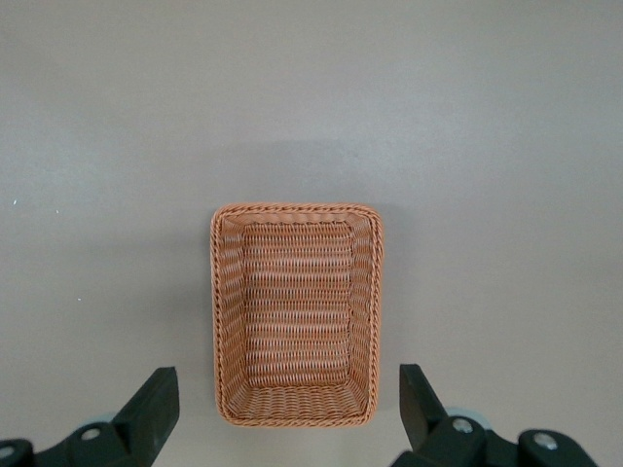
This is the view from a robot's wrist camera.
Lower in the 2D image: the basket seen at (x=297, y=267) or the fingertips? the fingertips
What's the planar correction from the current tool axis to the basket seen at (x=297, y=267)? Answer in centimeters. 1 cm to the left; 4 cm down
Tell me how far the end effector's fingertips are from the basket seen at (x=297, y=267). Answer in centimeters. 43 cm
